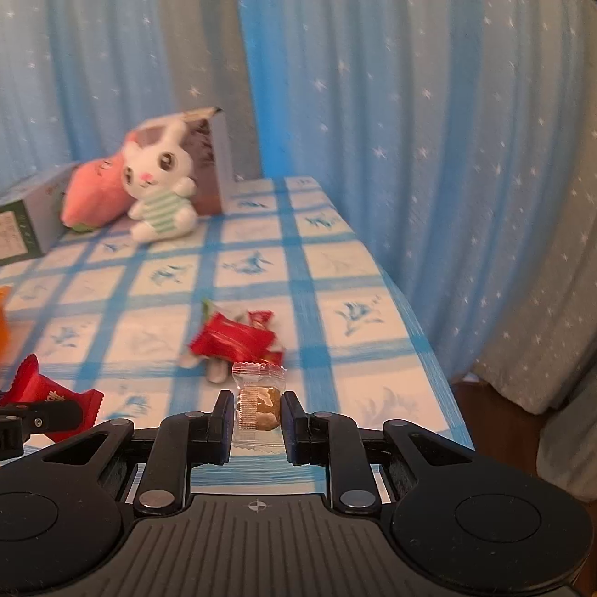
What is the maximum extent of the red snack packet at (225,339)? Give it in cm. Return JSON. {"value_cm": 6.3}
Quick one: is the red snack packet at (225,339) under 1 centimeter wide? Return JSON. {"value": false}
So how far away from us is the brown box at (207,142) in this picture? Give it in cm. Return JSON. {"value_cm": 51.7}
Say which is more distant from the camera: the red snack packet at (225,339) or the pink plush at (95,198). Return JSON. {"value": "pink plush"}
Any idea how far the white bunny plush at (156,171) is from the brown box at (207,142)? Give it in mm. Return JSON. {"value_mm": 106}
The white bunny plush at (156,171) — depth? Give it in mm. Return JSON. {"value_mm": 478}
